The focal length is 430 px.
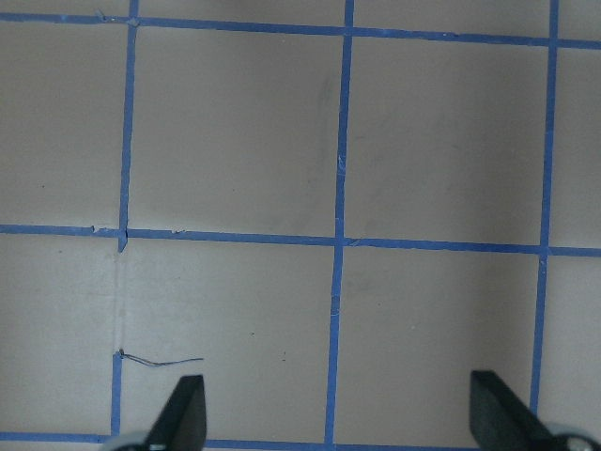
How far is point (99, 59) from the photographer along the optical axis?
491mm

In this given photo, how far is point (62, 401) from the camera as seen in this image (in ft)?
1.64

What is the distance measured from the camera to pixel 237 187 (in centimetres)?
49.8

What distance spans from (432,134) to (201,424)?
17.18 inches

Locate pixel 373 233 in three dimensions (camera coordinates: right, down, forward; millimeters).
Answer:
(78, 13, 502)

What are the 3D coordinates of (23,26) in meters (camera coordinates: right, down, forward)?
(-0.321, -0.223, 0.489)

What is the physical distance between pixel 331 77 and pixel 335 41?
0.04 metres

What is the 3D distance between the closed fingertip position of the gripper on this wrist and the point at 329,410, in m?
0.38

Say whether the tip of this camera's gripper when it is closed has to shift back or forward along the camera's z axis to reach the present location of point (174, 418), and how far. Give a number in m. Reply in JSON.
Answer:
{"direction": "back", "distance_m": 0.043}

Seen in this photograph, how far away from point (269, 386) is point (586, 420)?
0.38 m

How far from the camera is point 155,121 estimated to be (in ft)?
1.62

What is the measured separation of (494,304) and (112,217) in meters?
0.45

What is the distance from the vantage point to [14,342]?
49.7 centimetres

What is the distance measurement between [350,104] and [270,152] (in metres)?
0.11

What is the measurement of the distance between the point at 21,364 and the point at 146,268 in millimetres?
183

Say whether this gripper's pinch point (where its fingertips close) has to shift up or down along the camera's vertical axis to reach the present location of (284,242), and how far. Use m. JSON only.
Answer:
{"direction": "up", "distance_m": 0.037}

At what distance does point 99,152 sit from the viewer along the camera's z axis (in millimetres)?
494

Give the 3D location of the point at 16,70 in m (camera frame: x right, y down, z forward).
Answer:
(-0.329, -0.172, 0.490)

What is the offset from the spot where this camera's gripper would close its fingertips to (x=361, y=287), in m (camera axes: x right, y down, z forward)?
(0.053, 0.015, 0.344)

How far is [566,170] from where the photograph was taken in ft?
1.66

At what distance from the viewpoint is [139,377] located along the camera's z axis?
0.50 metres

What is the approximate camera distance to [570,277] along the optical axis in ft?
1.67
